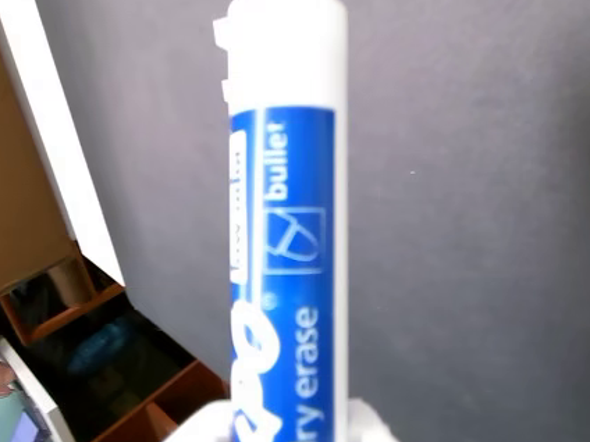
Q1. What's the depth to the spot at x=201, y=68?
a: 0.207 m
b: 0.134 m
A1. a

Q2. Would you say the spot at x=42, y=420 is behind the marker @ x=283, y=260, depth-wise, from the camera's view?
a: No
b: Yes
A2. b

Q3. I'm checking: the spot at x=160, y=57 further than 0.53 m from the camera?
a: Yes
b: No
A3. b

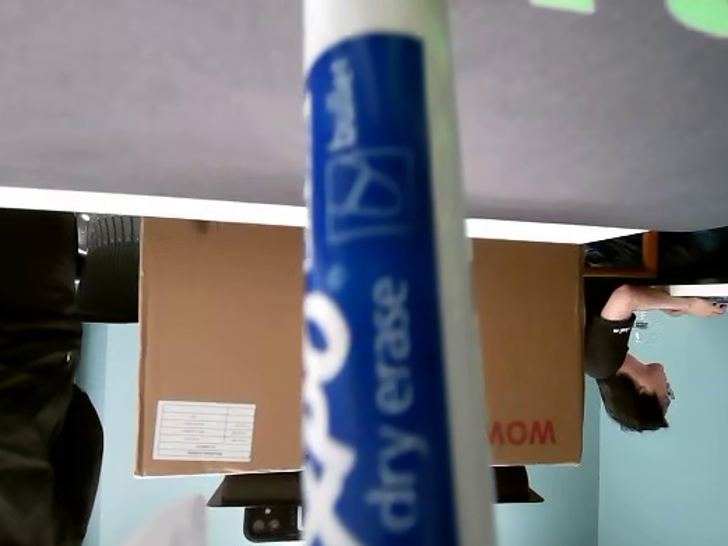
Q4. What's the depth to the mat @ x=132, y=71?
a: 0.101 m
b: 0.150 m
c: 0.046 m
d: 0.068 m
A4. a

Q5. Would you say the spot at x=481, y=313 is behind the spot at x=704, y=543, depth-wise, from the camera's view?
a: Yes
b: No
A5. b

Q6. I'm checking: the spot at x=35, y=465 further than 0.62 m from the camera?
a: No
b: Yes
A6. b

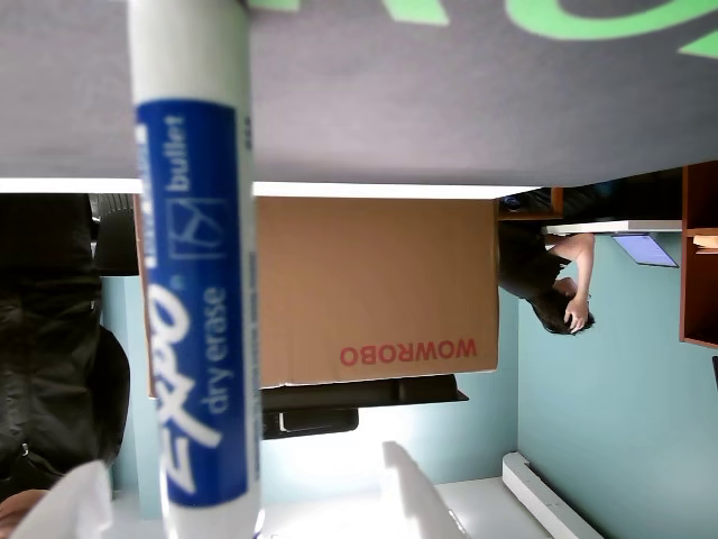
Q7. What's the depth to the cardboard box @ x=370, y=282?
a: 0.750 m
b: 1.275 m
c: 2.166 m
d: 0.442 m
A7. d

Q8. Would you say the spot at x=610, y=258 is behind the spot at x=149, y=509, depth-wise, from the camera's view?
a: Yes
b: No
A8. b

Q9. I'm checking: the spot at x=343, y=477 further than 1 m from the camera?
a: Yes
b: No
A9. a

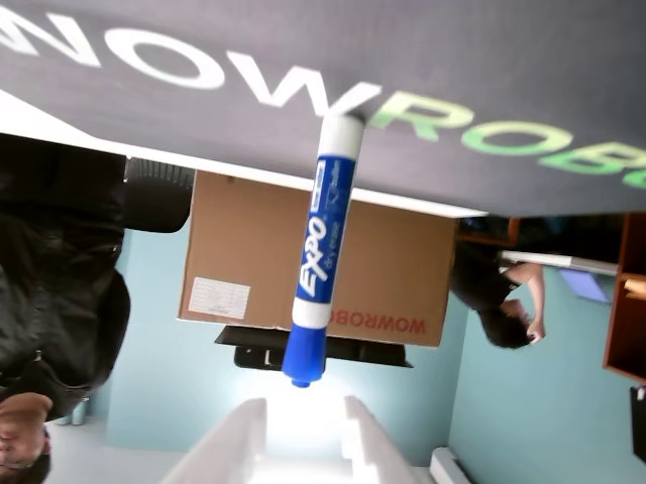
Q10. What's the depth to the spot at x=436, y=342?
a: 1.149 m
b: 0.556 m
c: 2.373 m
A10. b

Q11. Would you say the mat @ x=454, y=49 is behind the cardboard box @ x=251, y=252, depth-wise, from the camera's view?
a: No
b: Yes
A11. a

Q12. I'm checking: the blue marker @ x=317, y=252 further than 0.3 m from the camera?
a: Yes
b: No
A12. b

